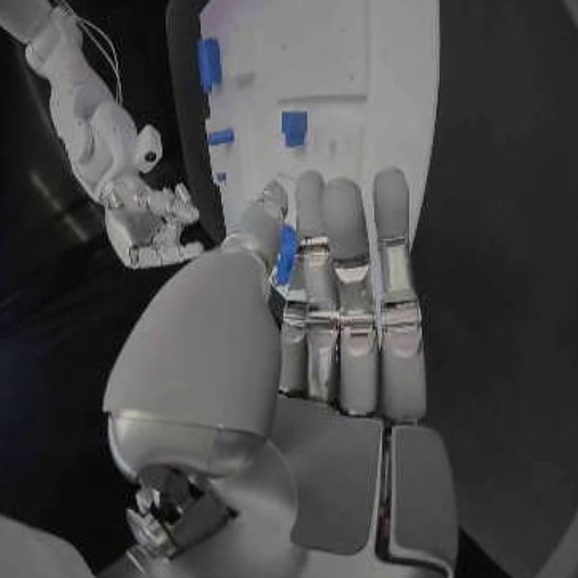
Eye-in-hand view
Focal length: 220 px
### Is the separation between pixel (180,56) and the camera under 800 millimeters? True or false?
True.

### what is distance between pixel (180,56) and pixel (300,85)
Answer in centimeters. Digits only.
45.0

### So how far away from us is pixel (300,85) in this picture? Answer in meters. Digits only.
0.157

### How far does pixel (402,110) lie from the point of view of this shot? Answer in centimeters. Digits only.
11.3

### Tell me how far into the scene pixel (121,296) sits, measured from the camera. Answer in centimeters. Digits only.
96.4

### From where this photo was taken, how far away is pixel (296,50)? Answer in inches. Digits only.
5.6

